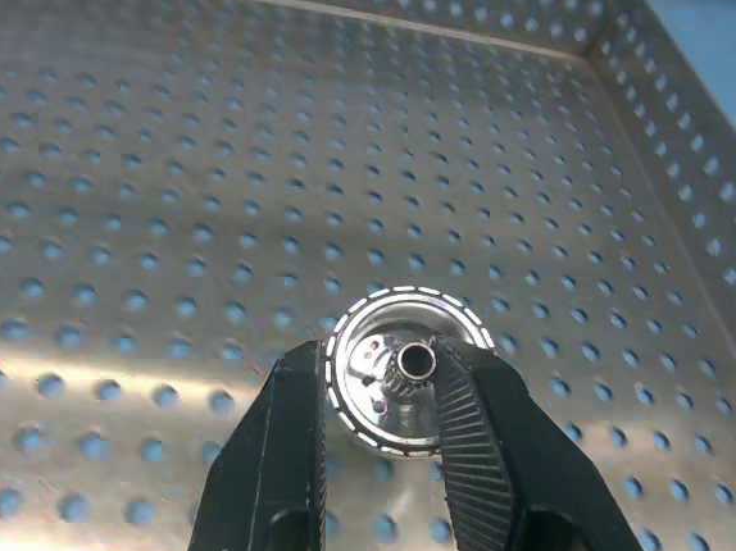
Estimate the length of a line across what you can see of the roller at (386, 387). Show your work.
True span ≈ 4.1 cm
Opposite edges: (359, 441), (437, 291)
Span in the image = √((437 - 359)² + (441 - 291)²) = 169 px
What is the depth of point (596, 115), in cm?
29.1
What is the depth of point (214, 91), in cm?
24.2
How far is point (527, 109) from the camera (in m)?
0.286
